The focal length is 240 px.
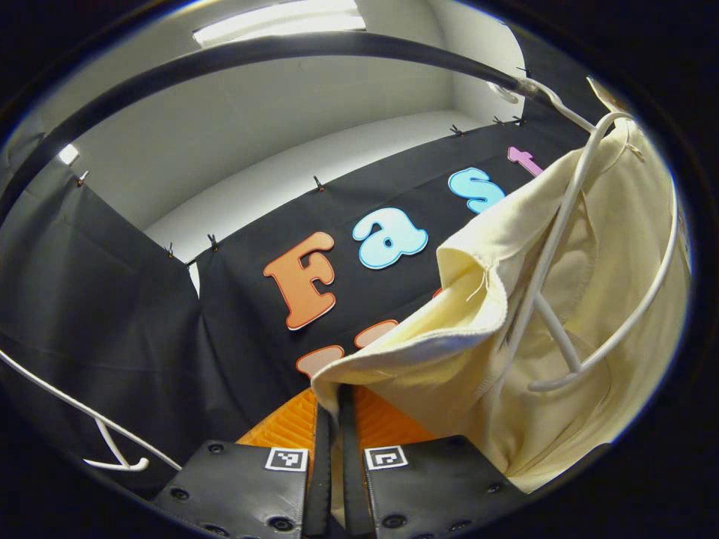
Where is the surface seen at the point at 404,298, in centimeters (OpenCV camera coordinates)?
(12.7, 9.0, 65.6)

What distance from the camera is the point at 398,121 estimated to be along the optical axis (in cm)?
173.9

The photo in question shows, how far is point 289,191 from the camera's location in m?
1.395

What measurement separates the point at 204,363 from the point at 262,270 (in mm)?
449

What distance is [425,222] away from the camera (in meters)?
0.709

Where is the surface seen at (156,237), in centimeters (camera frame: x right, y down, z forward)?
(-155.9, -29.3, 135.8)

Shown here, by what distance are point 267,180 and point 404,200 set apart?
3.815ft

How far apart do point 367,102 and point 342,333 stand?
6.734ft

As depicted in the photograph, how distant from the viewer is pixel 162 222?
1.450 meters

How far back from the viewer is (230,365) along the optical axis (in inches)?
26.90

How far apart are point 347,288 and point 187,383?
2.054 ft

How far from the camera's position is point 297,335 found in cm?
70.6

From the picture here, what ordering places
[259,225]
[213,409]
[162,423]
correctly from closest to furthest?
1. [162,423]
2. [213,409]
3. [259,225]

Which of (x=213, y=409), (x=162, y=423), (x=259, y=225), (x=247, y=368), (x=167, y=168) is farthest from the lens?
(x=167, y=168)

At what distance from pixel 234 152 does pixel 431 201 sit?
159.9 centimetres

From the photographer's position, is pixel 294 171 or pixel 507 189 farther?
pixel 294 171

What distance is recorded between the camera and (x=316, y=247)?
792mm

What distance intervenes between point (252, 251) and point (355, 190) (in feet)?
1.585

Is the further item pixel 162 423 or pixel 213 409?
pixel 213 409

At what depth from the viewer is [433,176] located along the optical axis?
0.766 m

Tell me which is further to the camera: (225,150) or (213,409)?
(225,150)

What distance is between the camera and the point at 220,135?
1.274 meters

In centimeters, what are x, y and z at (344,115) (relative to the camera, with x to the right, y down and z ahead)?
(-8.2, -146.8, 162.6)
